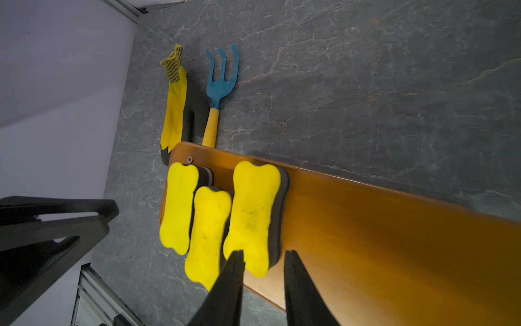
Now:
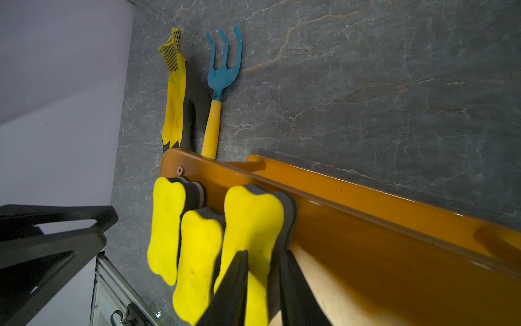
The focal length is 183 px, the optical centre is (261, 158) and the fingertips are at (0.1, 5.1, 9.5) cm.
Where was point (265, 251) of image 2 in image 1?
[267, 207]
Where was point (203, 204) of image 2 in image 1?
[211, 184]
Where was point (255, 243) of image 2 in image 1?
[258, 203]
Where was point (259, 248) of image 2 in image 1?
[261, 205]
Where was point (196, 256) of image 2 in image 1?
[208, 222]
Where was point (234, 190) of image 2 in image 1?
[241, 164]
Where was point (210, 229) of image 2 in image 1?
[221, 198]
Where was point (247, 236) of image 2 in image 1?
[251, 199]
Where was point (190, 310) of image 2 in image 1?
[201, 271]
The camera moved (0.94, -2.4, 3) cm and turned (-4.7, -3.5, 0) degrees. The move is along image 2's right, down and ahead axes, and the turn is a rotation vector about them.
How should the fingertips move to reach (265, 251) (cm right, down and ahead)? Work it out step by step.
In image 1: (267, 207)
Lens distortion: small
Corrected for the turn = (267, 207) rotated by (4.7, 3.5, 0) degrees = (278, 191)
Shift in y = 191 - 251 = -60 px
Pixels from centre = 191 - 158 = 33 px
Depth = (focal length * move down - pixels from centre * move ahead) / shift = (183 * (-2.4) - 33 * 3) / (-60) = (-439.2 - 99) / (-60) = -538.2 / (-60) = 9.0 cm
Right of the camera ~ 0.2 cm
Down from the camera ~ 4.3 cm
From the fingertips = (right, down, depth) - fingertips = (0.2, 4.3, 9.0) - (0.1, 5.1, 9.5) = (0.1, -0.8, -0.5) cm
Would closing now pinch that exact spot? yes
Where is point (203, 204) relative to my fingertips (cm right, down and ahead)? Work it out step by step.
In image 1: (211, 184)
Lens distortion: small
Corrected for the turn = (211, 184) rotated by (4.7, 3.5, 0) degrees = (223, 169)
Shift in y = 169 - 204 = -35 px
Pixels from centre = 169 - 158 = 11 px
Depth = (focal length * move down - pixels from centre * move ahead) / shift = (183 * (-2.4) - 11 * 3) / (-35) = (-439.2 - 33) / (-35) = -472.2 / (-35) = 13.5 cm
Right of the camera ~ -4.3 cm
Down from the camera ~ 3.2 cm
From the fingertips = (right, down, depth) - fingertips = (-4.3, 3.2, 13.5) - (0.1, 5.1, 9.5) = (-4.4, -1.9, 4.0) cm
Would closing now pinch that exact spot? no
